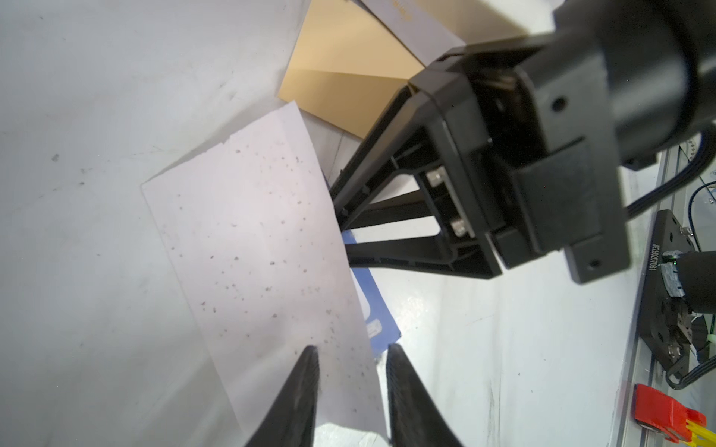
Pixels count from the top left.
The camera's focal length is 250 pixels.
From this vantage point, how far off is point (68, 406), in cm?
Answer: 9.3 centimetres.
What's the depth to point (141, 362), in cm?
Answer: 10.3 centimetres.
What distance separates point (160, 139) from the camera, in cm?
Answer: 12.4 centimetres.
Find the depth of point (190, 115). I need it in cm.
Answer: 13.1 centimetres.
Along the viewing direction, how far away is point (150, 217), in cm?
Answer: 11.5 centimetres.
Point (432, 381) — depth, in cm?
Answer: 15.3 centimetres.
